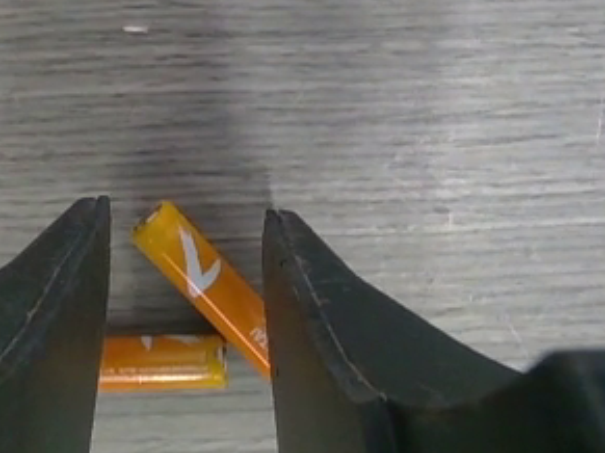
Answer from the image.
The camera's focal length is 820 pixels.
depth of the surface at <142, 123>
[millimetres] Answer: 152 millimetres
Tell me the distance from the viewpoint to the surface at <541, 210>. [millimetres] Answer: 168 millimetres
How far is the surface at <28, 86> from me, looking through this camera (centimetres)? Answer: 14.7 centimetres
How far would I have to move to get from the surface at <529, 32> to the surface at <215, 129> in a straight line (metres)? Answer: 0.062 metres
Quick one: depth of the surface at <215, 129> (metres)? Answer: 0.154 metres
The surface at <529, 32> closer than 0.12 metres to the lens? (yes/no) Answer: no
